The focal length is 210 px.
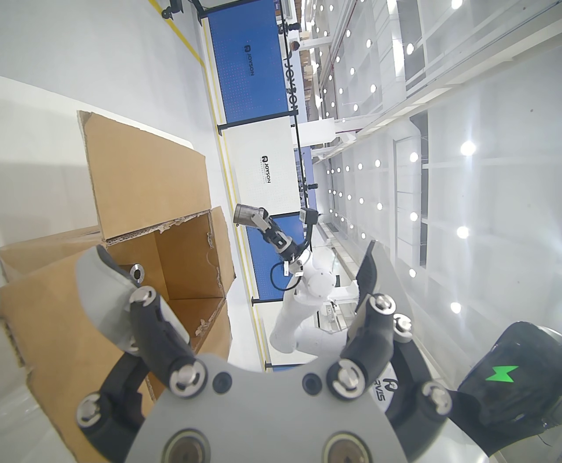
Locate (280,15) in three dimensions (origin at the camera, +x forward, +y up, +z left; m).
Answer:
(2.652, 2.965, -0.159)

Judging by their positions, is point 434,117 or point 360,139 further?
point 360,139

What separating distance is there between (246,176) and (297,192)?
31.46 inches

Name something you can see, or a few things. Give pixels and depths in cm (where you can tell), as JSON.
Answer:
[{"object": "blue panel", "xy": [250, 66], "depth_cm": 274.6}, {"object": "green bolt sign", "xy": [497, 374]}, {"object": "black housing", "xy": [528, 344]}, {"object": "white panel", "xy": [267, 169], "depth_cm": 305.9}]

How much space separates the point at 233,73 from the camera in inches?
109.81

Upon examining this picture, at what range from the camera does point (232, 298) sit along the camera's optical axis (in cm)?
289.7

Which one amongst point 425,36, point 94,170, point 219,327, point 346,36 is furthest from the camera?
point 346,36

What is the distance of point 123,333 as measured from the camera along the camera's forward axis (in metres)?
0.081

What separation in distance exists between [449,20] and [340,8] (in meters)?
3.593

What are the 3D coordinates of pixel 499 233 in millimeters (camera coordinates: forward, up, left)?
(3158, 23, -3756)

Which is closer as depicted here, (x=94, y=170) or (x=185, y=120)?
(x=94, y=170)

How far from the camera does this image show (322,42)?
19.414 feet

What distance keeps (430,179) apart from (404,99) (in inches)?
71.31

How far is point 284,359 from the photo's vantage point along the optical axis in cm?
386.9

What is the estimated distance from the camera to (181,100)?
201.4 centimetres

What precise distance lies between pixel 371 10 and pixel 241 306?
23.576 ft

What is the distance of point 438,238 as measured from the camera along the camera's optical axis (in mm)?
4358

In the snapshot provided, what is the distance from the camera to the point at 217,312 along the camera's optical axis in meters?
0.469
